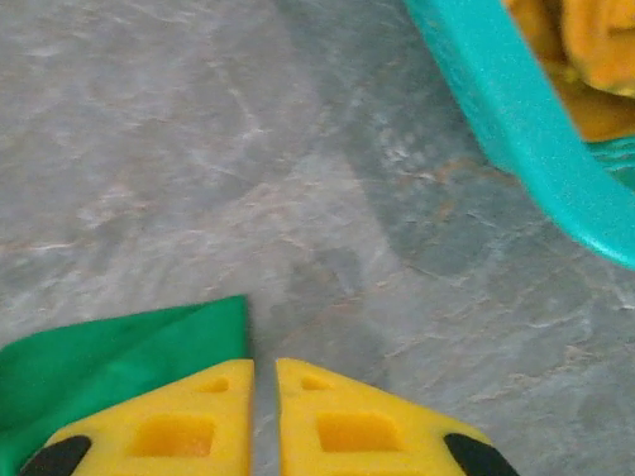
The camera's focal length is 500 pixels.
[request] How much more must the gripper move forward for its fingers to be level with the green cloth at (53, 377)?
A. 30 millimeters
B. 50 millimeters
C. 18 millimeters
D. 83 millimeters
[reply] D.
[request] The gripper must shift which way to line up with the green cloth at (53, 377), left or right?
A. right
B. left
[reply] B.
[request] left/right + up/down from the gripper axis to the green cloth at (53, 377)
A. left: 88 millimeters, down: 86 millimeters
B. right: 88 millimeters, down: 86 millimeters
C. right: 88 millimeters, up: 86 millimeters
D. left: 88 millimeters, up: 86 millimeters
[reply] A.
